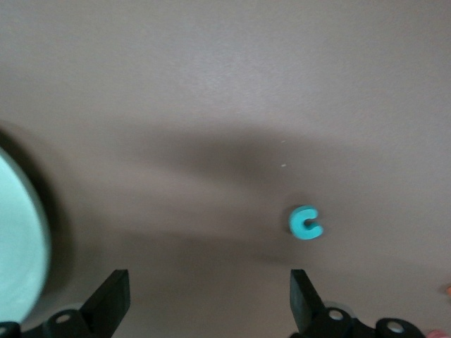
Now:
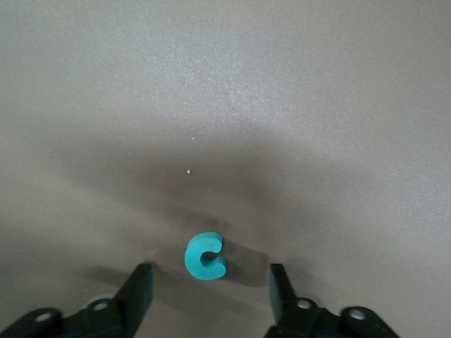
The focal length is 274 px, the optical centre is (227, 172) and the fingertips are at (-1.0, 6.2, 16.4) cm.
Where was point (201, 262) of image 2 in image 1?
[303, 227]
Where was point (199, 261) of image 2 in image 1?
[301, 226]
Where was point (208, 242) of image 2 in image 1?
[306, 212]
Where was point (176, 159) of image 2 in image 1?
[272, 157]
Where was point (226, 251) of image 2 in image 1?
[319, 217]
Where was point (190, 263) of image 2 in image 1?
[295, 228]
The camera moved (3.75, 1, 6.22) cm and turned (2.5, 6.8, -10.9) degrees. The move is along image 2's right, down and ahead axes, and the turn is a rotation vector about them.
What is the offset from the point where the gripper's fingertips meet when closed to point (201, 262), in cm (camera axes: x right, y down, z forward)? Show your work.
In image 1: (303, 227)
Lens distortion: small
Without the rotation = (303, 227) rotated by (-2.5, -6.8, 10.9) degrees = (257, 248)
Disparity in x = 257 − 201 = 56 px
Pixels from centre = 257 − 227 = 30 px
Depth = (focal length × move right − pixels from centre × move ahead) ÷ disparity = (274 × 3.75 − 30 × 6.22) ÷ 56 = (1027.5 − 186.6) ÷ 56 = 840.9 ÷ 56 = 15.0 cm
Right of the camera = (x − centre x) × depth ÷ focal length = (201 − 227) × 15.0 ÷ 274 = -1.4 cm
Down from the camera = (y − centre y) × depth ÷ focal length = (262 − 172) × 15.0 ÷ 274 = 4.9 cm
Offset = (right, down, depth) − fingertips = (-1.4, 4.9, 15.0) − (-1.0, 6.2, 16.4) = (-0.4, -1.3, -1.4) cm
Between the fingers? maybe
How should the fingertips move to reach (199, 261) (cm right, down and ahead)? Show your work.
In image 1: (301, 226)
Lens distortion: small
Without the rotation = (301, 226) rotated by (-2.5, -6.8, 10.9) degrees = (255, 247)
Disparity in x = 255 − 199 = 56 px
Pixels from centre = 255 − 227 = 28 px
Depth = (focal length × move right − pixels from centre × move ahead) ÷ disparity = (274 × 3.75 − 28 × 6.22) ÷ 56 = (1027.5 − 174.16) ÷ 56 = 853.34 ÷ 56 = 15.2 cm
Right of the camera = (x − centre x) × depth ÷ focal length = (199 − 227) × 15.2 ÷ 274 = -1.6 cm
Down from the camera = (y − centre y) × depth ÷ focal length = (261 − 172) × 15.2 ÷ 274 = 4.9 cm
Offset = (right, down, depth) − fingertips = (-1.6, 4.9, 15.2) − (-1.0, 6.2, 16.4) = (-0.6, -1.3, -1.2) cm
Between the fingers? maybe
